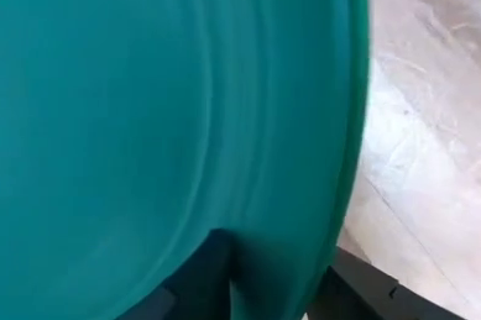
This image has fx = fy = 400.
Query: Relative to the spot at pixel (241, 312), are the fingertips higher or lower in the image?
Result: higher
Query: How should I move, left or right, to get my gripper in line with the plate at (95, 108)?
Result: left
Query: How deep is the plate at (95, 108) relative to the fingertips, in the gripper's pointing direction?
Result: ~3.3 centimeters
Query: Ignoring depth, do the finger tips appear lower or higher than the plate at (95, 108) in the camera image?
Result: lower
